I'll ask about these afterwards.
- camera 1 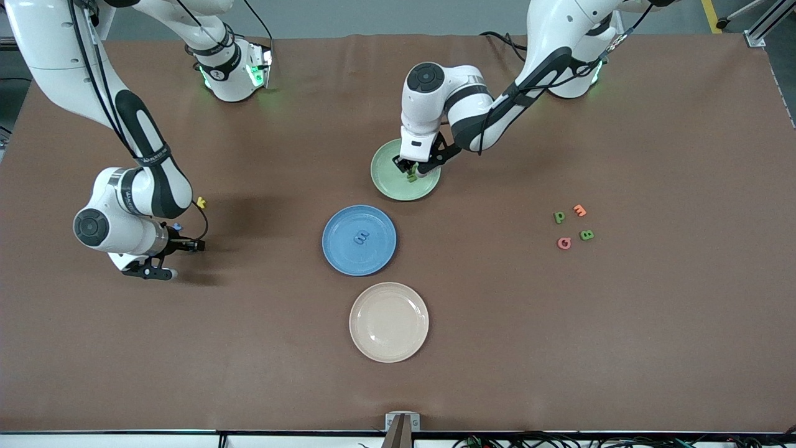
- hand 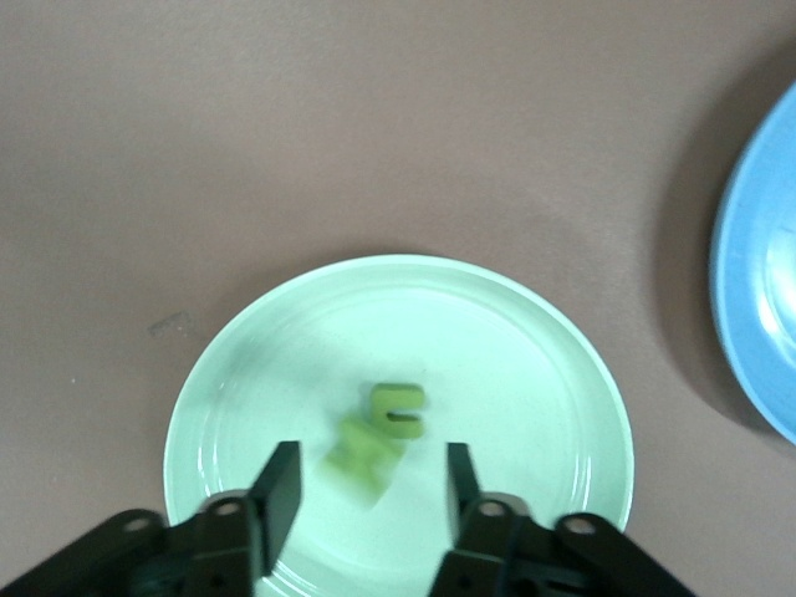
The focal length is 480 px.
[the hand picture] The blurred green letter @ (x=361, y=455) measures 2.9 centimetres across.
